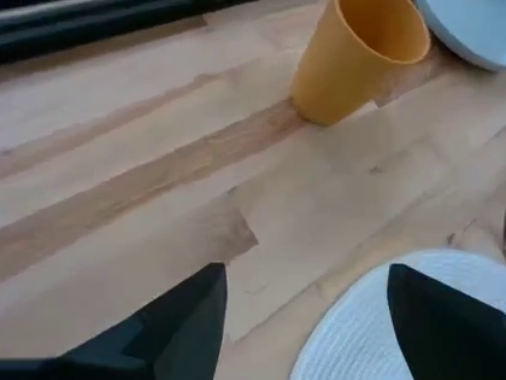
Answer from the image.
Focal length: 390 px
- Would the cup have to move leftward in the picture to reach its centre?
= yes
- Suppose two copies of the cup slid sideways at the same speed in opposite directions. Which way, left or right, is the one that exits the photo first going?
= right
